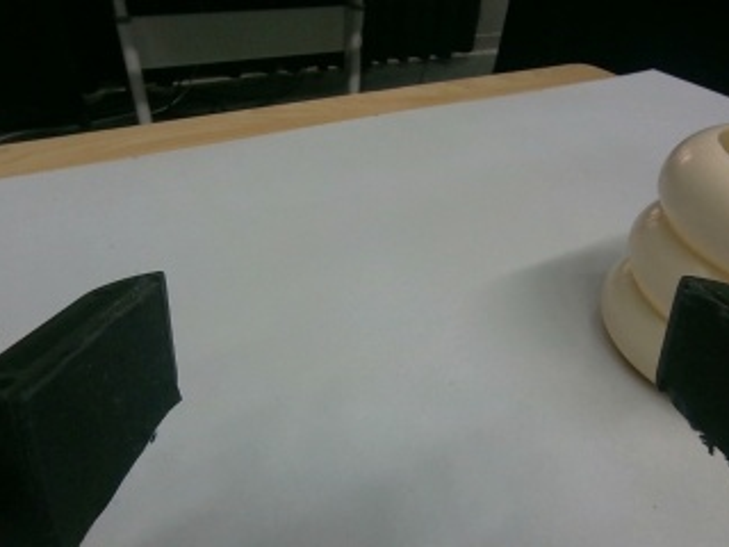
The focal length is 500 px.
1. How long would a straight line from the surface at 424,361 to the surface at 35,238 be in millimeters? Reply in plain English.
It's about 223 mm.
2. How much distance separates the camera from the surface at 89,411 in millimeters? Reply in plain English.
Somewhere near 64 mm.
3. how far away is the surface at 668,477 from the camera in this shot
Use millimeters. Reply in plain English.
Roughly 189 mm from the viewpoint.
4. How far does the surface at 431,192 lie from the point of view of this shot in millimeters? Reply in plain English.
340 mm, roughly.
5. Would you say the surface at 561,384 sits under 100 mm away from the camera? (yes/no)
No
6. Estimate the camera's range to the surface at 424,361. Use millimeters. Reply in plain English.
The camera is 225 mm from the surface at 424,361.
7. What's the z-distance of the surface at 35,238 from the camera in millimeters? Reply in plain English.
I'd say 273 mm.
